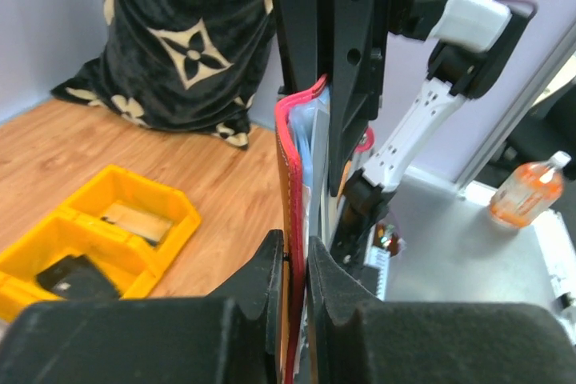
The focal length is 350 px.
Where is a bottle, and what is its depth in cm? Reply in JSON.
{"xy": [530, 191], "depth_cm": 77.6}
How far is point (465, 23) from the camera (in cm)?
39.5
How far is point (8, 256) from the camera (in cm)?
45.0
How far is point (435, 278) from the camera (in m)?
0.69
